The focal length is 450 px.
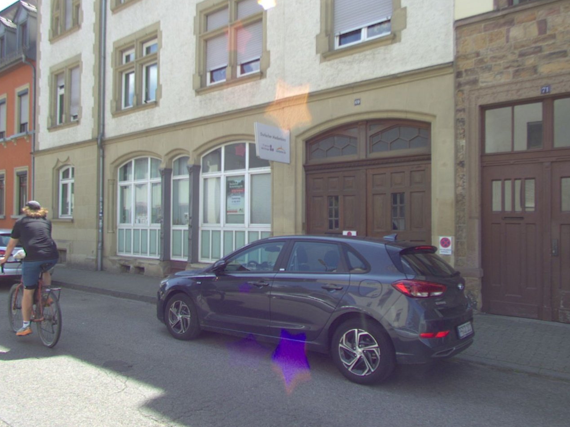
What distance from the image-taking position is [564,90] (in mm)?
7097

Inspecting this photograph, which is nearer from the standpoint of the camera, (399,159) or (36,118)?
(399,159)

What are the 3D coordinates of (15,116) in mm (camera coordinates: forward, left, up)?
(17932, 11453, 4057)

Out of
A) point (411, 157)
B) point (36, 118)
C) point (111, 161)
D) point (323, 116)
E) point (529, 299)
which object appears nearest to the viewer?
point (529, 299)

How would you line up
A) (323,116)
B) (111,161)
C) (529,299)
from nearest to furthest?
(529,299) → (323,116) → (111,161)

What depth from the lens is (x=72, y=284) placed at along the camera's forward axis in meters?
11.3

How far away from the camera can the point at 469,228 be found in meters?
7.79

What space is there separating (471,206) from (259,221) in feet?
15.6

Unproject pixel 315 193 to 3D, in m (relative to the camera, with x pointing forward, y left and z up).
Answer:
(9.72, -0.64, 0.43)

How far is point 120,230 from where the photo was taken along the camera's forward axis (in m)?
13.8

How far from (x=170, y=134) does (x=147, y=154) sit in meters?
1.26

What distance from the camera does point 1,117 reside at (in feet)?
62.5

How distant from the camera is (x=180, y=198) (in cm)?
1270

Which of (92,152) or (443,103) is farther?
(92,152)

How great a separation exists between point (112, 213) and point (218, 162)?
167 inches

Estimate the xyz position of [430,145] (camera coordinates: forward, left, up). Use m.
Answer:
(8.34, -2.58, 1.18)

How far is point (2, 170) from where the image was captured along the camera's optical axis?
18561 mm

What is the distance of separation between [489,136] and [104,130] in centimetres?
1115

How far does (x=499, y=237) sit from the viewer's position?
772 centimetres

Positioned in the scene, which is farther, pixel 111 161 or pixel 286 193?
pixel 111 161

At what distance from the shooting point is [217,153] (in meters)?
12.3

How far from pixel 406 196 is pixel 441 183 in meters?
0.78

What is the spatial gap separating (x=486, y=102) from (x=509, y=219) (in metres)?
1.90
